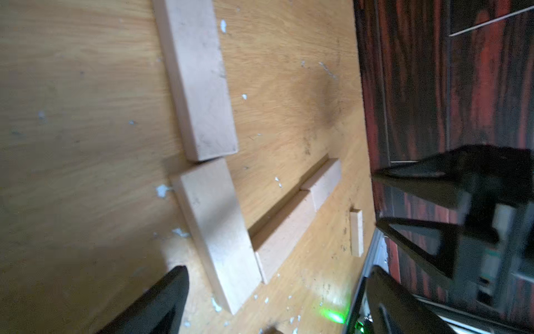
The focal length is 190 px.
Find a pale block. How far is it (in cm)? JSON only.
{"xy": [203, 187], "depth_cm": 10.4}
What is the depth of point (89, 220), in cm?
7.5
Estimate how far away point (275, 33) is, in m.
0.175
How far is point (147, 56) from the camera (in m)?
0.092
